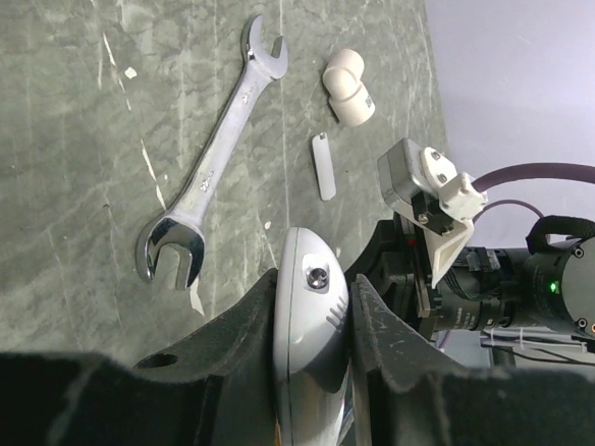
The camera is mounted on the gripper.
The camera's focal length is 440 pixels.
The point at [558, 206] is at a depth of 28 inches.
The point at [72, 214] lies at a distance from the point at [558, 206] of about 29 inches.
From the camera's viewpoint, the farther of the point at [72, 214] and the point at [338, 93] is the point at [338, 93].
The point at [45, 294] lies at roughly 8 inches from the camera.
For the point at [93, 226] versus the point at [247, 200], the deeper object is the point at [247, 200].
